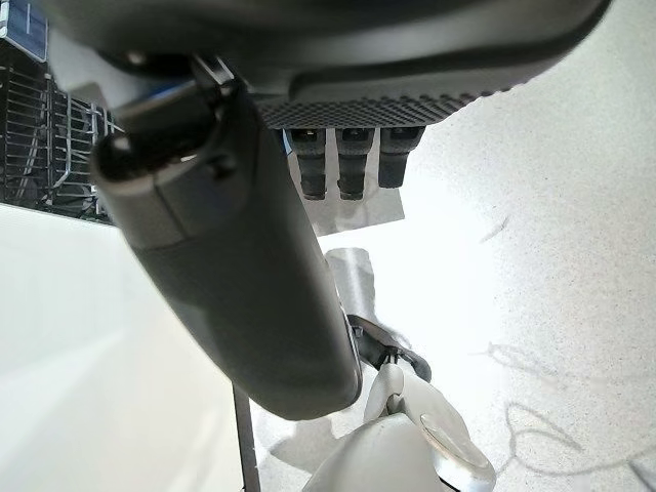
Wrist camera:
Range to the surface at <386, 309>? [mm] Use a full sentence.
The surface at <386, 309> lies at roughly 644 millimetres from the camera.

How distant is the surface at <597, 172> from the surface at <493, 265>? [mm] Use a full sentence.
Taking depth into account, the surface at <493, 265> and the surface at <597, 172> are 264 millimetres apart.

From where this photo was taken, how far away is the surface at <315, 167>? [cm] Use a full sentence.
The surface at <315, 167> lies at roughly 15 centimetres from the camera.

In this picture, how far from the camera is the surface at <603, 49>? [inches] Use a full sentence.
The camera is separated from the surface at <603, 49> by 24 inches.

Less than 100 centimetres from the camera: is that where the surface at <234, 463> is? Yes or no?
yes

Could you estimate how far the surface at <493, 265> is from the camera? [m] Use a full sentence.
The surface at <493, 265> lies at roughly 0.61 metres from the camera.

